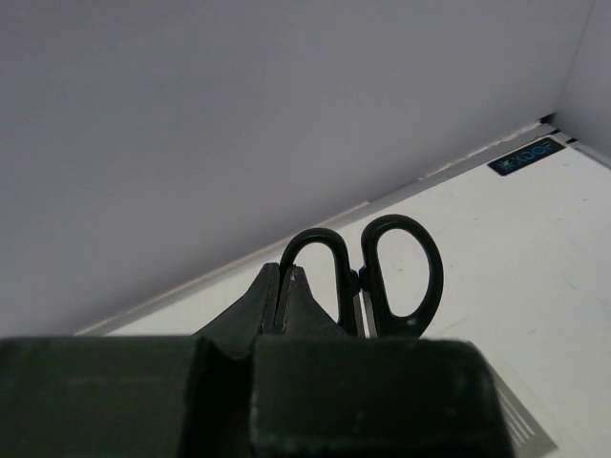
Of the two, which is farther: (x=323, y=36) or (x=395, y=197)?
(x=395, y=197)

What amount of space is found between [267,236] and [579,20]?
1.646 ft

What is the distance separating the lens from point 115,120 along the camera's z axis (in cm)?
35.5

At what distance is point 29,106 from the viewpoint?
32.1 centimetres

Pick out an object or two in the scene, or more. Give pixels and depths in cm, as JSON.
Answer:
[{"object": "black-handled scissors", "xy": [401, 277], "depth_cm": 45.5}]

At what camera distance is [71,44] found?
30.3 cm

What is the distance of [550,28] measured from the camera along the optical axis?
0.477 meters

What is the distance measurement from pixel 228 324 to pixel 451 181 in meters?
0.520

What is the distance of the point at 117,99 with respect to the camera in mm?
344

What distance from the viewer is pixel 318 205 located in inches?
20.99

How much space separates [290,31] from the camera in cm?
36.0

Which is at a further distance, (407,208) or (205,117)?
(407,208)

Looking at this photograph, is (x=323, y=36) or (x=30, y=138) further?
(x=323, y=36)

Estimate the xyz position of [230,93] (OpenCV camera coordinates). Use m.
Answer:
(-0.069, -0.141, 0.380)

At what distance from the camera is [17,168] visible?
351 millimetres

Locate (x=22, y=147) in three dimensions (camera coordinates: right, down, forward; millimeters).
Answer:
(-253, -78, 340)

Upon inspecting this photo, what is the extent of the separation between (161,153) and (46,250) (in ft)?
0.579

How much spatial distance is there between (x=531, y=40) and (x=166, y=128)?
0.468m
